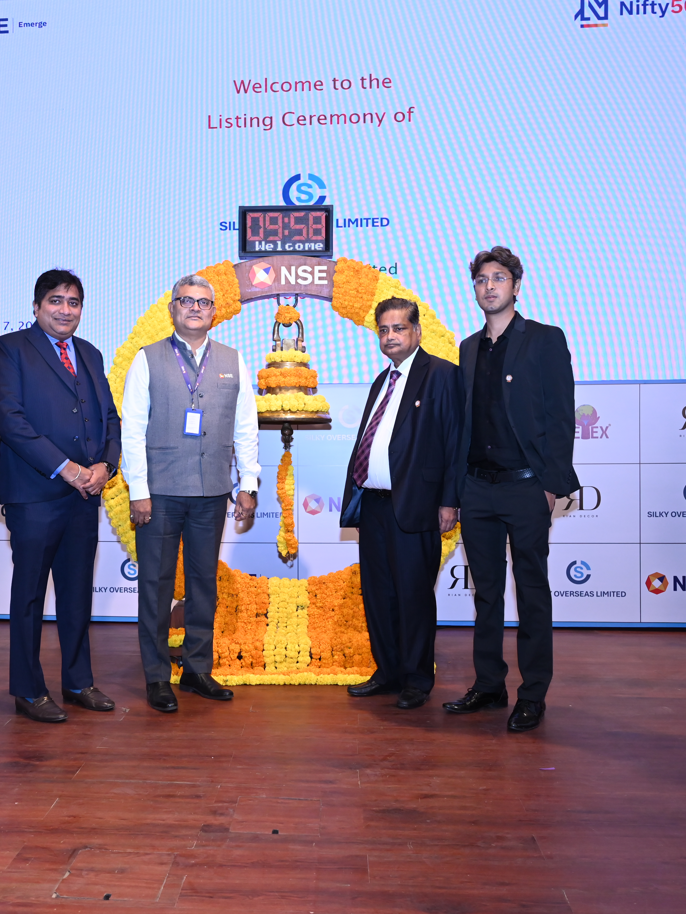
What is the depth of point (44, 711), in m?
3.512
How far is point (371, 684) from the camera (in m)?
3.836
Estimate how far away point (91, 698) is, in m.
3.626
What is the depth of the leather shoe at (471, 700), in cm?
365.3
